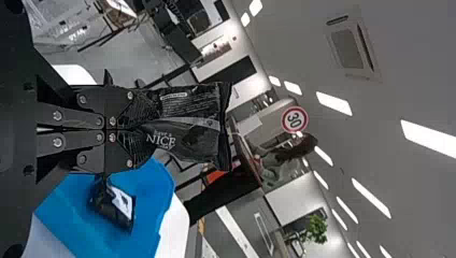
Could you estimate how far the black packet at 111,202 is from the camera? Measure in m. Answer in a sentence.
The camera sees the black packet at 111,202 at a depth of 0.427 metres.

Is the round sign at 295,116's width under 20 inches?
yes

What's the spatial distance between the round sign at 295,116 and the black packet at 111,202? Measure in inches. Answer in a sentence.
The Euclidean distance from the round sign at 295,116 to the black packet at 111,202 measures 142.7 inches.

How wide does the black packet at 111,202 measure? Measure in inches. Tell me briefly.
Width-wise, the black packet at 111,202 comes in at 3.9 inches.

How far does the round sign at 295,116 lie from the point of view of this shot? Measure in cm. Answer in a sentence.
The round sign at 295,116 appears at a camera distance of 380.8 centimetres.

